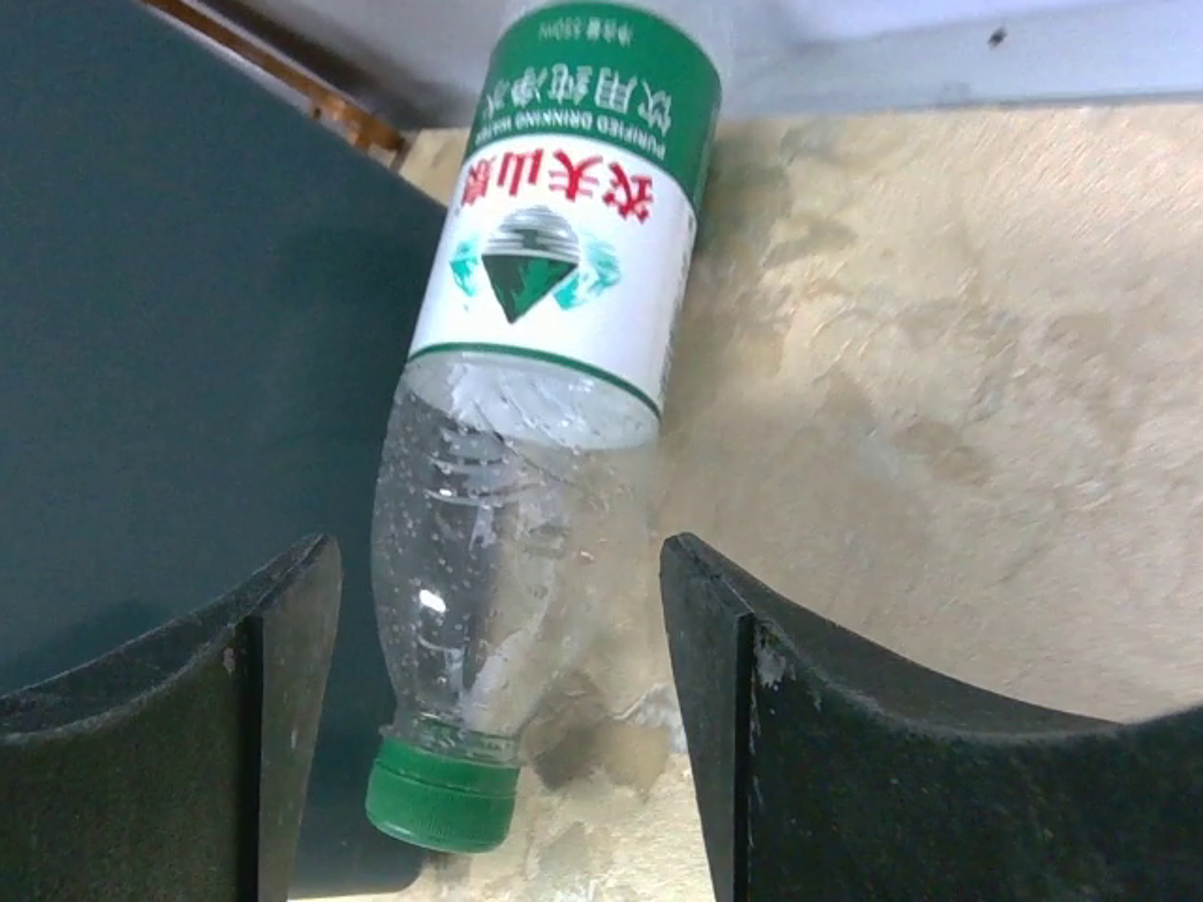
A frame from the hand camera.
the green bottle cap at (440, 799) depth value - 16.3 cm
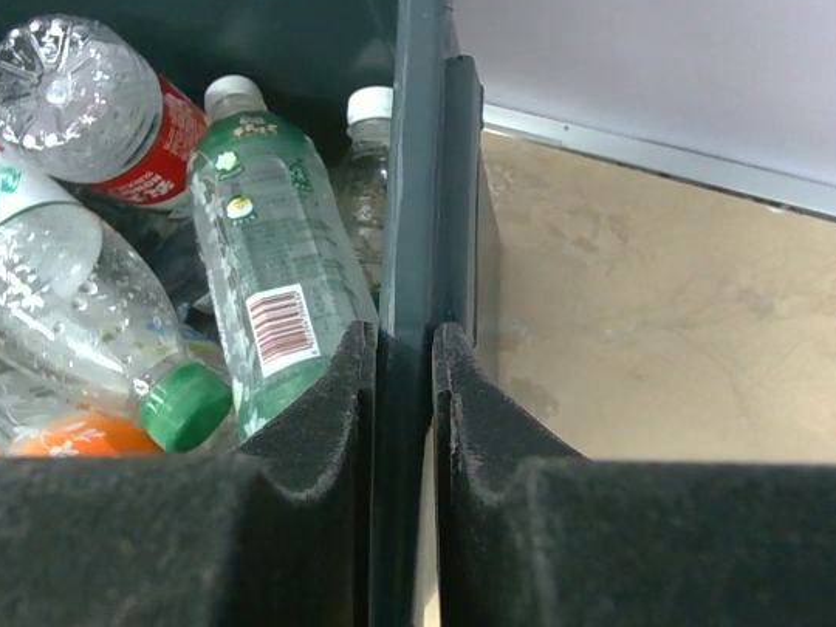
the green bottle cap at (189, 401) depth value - 22.3 cm
